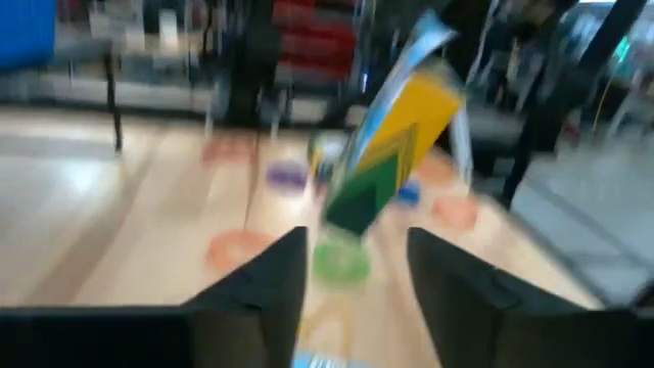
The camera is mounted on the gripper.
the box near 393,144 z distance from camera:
16.2 centimeters
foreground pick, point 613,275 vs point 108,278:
point 108,278
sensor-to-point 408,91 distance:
15.1 centimeters
